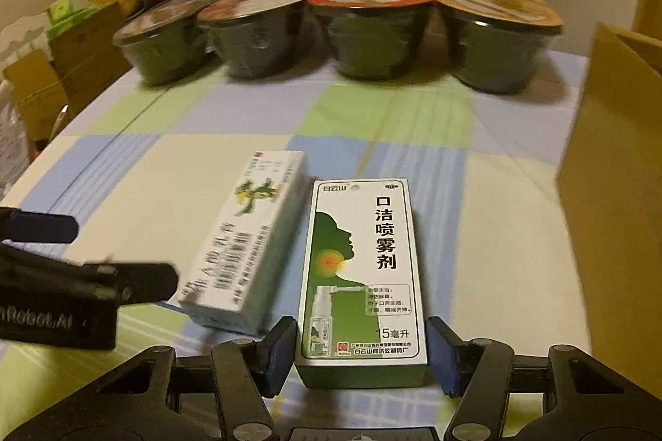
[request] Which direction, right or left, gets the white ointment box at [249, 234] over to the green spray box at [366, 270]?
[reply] right
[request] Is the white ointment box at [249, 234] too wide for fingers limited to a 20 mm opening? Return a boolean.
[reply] true
